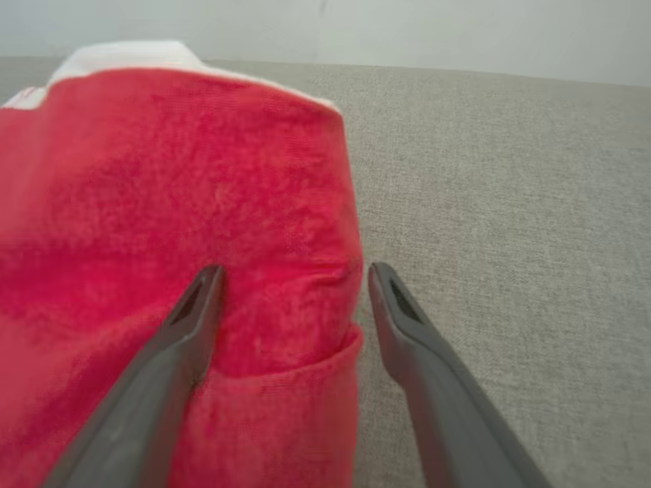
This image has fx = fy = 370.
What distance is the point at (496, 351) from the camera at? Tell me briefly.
About 12.7 cm.
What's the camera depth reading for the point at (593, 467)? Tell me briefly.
Looks like 10.6 cm.
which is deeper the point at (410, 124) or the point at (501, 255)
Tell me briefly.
I'd go with the point at (410, 124).
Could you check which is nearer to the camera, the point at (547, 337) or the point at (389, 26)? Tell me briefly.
The nearer one is the point at (547, 337).
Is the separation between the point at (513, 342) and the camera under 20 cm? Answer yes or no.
yes
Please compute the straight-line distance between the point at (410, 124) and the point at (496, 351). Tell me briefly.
Just about 14.0 cm.
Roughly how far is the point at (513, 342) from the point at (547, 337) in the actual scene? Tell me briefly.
roughly 1.3 cm
